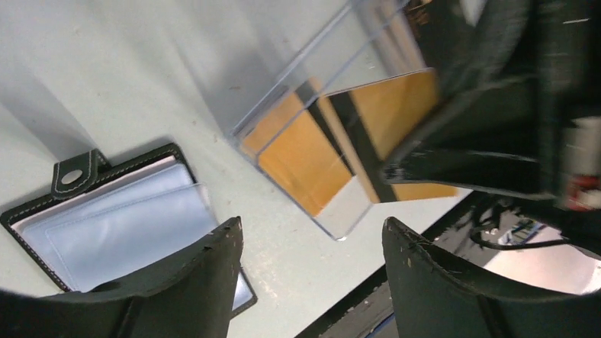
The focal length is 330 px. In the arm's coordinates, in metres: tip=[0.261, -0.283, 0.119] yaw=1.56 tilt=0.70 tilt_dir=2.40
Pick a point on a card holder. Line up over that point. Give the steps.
Card holder: pixel (114, 219)
Where the gripper would land: (238, 161)
Offset right in the picture ≈ -0.085 m
Offset up in the picture ≈ -0.022 m
Picture right, in the arm's axes = (cos(yaw), sin(yaw)) = (cos(1.56), sin(1.56)) = (0.011, 1.000)
Picture up, in the arm's axes = (-sin(yaw), cos(yaw)) = (-1.000, 0.011)
Move = offset right × picture right + offset up × picture up = -0.085 × (0.011, 1.000) + (-0.022) × (-1.000, 0.011) = (0.021, -0.085) m
Target = tip + move = (0.261, -0.283) + (0.021, -0.085) = (0.282, -0.368) m
Length of the move = √(0.021² + (-0.085)²) = 0.088 m
Lined up before the move (within 0.02 m)? 0.088 ≥ 0.02, so no
